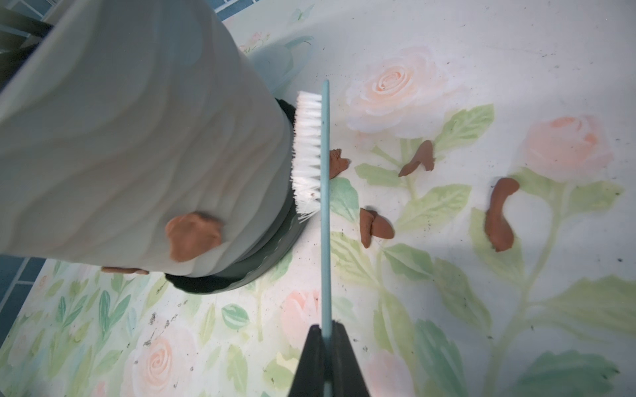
Query: camera to the point at column 75, row 82 longer than camera to the point at column 340, row 156? True or false?
Result: false
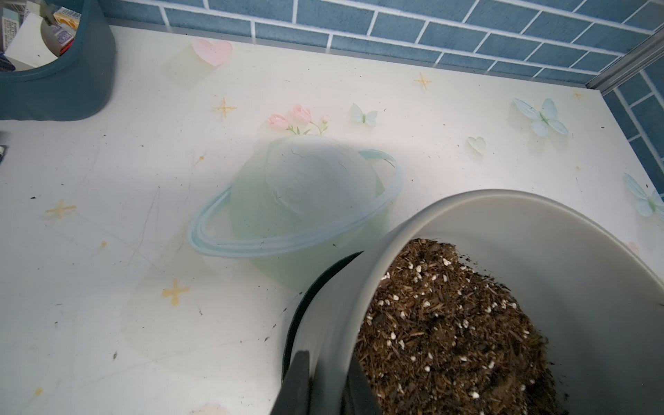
Query: camera to the point at column 418, row 366 longer than camera to the point at column 581, row 94? True or false?
Result: false
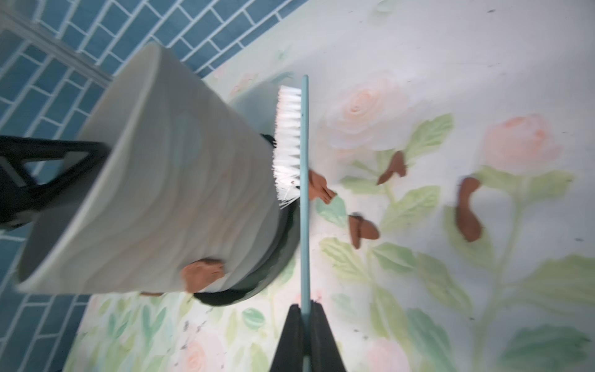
Query: camera to the point at column 504, row 252 longer than camera to the point at column 112, row 202? True or false?
Result: true
